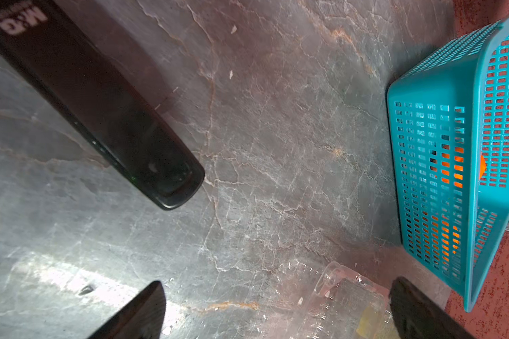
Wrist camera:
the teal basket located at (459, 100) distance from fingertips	9.3 in
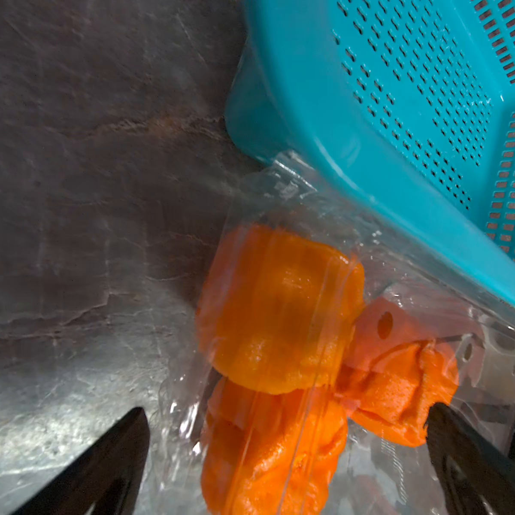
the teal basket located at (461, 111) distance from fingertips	11.7 in
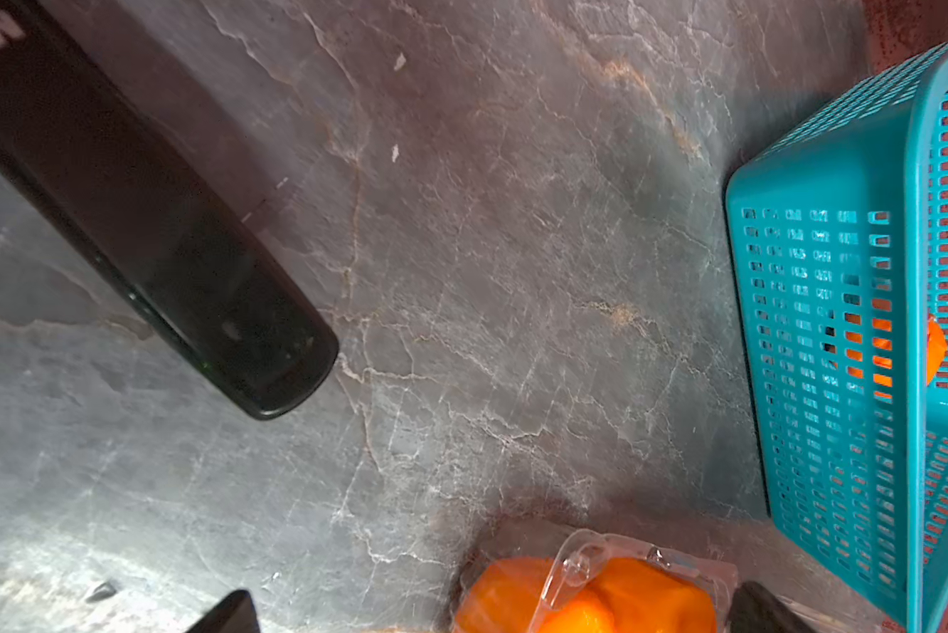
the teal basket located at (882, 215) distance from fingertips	9.4 in
